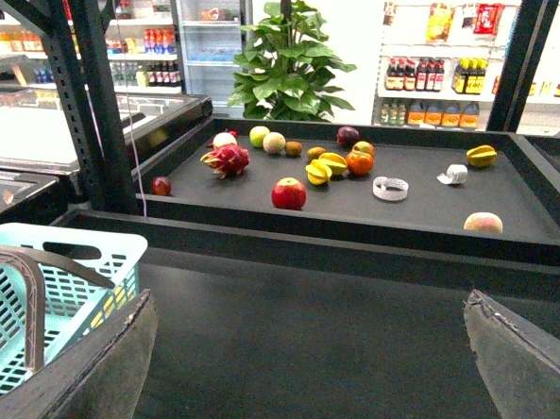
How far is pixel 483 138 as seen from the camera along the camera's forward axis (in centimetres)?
144.2

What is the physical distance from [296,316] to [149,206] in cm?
49.1

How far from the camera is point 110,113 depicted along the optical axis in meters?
0.839

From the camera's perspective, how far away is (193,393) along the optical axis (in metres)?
0.565

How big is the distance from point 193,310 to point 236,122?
42.30 inches

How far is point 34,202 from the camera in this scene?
82.4 cm

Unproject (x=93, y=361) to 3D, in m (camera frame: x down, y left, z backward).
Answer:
(0.029, 0.036, -0.070)

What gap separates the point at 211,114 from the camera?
5.514 feet

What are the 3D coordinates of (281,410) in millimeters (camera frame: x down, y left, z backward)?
(295, -3, -545)

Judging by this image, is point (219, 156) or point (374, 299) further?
point (219, 156)

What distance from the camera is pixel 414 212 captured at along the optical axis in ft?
3.437

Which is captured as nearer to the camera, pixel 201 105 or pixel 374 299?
pixel 374 299

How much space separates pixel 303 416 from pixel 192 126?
4.059 feet

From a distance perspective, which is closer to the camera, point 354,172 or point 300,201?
point 300,201

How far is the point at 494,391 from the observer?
8.6 cm

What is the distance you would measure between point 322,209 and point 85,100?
652 millimetres

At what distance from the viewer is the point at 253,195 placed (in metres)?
1.149

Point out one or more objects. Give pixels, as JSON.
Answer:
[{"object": "basket", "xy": [83, 266]}]
